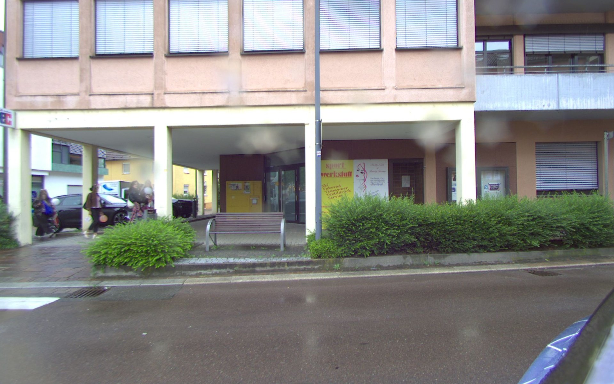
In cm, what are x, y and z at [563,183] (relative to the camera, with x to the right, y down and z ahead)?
(878, -16, 1068)

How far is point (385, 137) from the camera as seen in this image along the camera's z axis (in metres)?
10.8

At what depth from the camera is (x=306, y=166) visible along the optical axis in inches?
318

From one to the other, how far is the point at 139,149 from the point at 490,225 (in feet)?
40.5

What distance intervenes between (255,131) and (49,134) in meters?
6.08

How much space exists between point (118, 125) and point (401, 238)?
7.61 metres

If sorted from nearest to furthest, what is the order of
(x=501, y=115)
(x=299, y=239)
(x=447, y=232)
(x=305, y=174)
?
(x=447, y=232) → (x=305, y=174) → (x=299, y=239) → (x=501, y=115)

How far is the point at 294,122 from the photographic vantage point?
8.25 metres

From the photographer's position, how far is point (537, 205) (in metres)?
7.25

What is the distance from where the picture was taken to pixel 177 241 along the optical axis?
20.3ft

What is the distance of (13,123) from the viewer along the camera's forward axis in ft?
27.4

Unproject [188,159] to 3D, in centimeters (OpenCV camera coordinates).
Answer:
(-599, -144, 1660)

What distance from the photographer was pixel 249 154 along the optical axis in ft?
46.6

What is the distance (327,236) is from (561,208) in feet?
17.4

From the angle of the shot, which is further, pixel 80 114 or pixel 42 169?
pixel 42 169

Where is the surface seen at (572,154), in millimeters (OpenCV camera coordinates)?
(9114, -1104, 10729)

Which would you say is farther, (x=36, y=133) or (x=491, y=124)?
(x=491, y=124)

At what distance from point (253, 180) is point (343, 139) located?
5.06 meters

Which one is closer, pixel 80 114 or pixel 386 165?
pixel 80 114

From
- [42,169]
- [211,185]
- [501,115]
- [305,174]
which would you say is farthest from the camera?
[42,169]

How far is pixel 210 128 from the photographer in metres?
9.00

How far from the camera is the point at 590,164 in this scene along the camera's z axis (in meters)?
10.7

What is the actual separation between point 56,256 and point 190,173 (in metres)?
34.9
